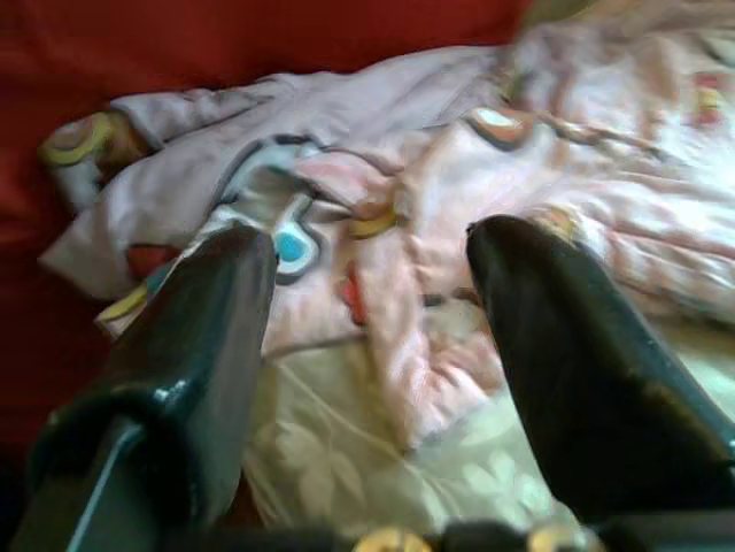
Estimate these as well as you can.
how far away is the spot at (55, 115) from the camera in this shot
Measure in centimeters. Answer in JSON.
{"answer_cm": 42.1}

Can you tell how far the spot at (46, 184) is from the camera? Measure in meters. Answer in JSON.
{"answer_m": 0.449}

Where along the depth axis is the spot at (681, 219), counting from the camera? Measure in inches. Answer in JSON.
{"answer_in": 16.1}

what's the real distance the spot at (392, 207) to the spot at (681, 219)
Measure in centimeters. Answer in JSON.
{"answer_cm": 26.1}

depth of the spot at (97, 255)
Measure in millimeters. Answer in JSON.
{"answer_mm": 432}

